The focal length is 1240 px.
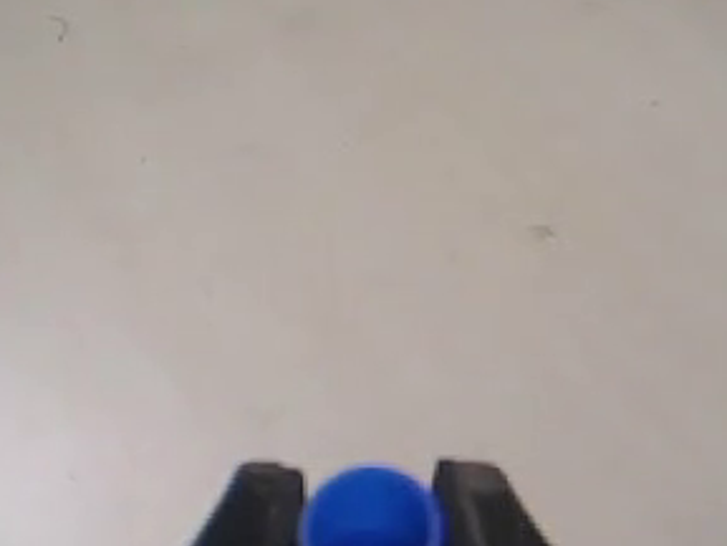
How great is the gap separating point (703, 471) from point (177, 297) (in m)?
0.17

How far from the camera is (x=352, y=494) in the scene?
104mm

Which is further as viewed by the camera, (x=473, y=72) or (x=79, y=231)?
(x=473, y=72)

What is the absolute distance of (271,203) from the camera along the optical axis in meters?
0.43

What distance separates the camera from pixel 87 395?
362 mm

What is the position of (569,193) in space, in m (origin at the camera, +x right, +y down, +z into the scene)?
(0.074, -0.029, 0.444)

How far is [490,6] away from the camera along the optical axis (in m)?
0.54

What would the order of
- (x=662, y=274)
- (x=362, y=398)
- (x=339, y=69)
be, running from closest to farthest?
(x=362, y=398) < (x=662, y=274) < (x=339, y=69)

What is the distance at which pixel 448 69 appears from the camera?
0.50 metres

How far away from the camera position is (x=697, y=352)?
1.275 feet

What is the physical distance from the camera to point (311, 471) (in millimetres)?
346

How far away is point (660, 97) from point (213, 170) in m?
0.18

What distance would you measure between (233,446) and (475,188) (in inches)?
5.65

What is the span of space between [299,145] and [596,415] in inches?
6.16

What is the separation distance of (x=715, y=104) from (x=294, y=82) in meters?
0.17

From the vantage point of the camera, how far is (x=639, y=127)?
1.565 feet

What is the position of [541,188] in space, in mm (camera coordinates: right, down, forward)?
(64, -30, 446)

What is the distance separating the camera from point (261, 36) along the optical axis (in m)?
0.51

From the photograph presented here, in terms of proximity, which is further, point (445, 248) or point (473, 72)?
point (473, 72)

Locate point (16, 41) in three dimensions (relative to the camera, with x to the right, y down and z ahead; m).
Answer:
(-0.139, -0.093, 0.498)

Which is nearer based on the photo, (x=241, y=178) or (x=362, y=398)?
(x=362, y=398)

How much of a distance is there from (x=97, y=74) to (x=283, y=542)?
40.9cm

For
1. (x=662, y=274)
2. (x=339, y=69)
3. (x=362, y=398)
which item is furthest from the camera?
(x=339, y=69)
